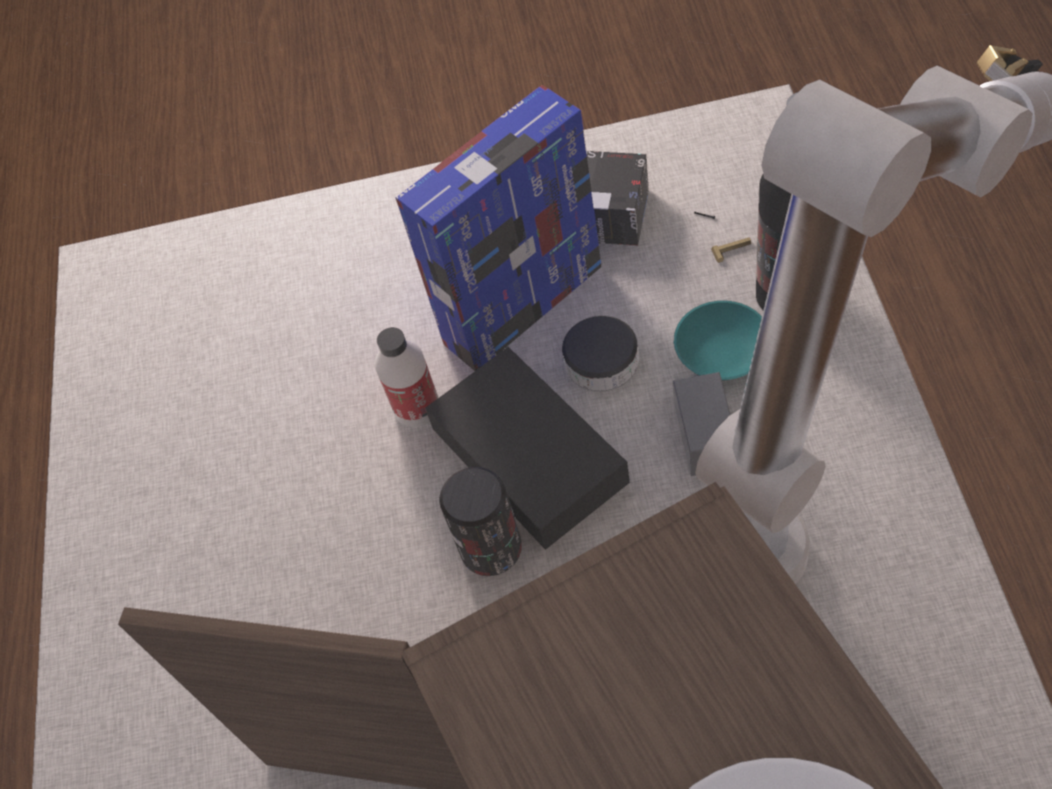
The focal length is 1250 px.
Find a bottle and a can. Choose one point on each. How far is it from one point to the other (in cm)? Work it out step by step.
Bottle: at (404, 377), depth ≈ 133.0 cm
Can: at (600, 353), depth ≈ 138.8 cm
Difference in the image plane ≈ 21.4 cm
Depth difference = 138.8 - 133.0 = 5.8 cm
Straight-line distance = √(difference in the image plane² + depth difference²) = √(21.4² + 5.8²) = 22.2 cm
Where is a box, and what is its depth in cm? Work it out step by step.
Position in the image: (529, 445)
Opposite edges: (466, 377), (592, 512)
Size in pixels = √((592 - 466)² + (512 - 377)²) = 185 px
Physical size ≈ 20.7 cm
Depth = focal length · physical size / size in pixels = 1250 · 20.7 / 185 = 139.9 cm
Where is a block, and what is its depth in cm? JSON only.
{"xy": [699, 412], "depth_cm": 130.9}
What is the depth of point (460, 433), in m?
1.341
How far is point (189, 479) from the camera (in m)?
1.413
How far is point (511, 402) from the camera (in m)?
1.353
